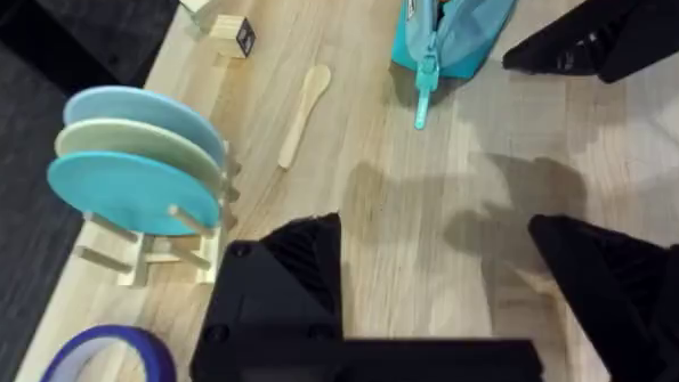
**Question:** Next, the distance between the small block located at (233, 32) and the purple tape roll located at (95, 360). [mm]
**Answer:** 311 mm.

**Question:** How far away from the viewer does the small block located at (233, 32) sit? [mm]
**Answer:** 405 mm.

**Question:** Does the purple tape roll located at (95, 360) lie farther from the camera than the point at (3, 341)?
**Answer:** No.

